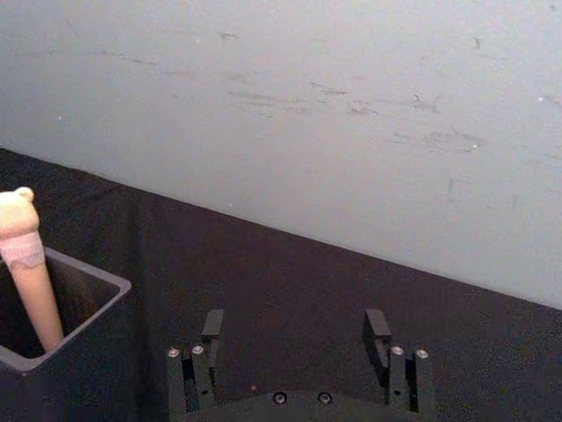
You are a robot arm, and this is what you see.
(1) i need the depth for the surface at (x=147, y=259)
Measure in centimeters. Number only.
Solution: 36.7
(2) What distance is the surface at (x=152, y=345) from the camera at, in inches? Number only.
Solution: 10.9
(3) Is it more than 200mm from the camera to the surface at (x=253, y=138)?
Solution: yes
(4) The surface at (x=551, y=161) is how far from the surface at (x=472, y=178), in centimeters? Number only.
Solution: 6.6
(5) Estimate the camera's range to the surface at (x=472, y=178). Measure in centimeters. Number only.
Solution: 35.2
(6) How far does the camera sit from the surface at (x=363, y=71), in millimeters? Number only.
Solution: 345
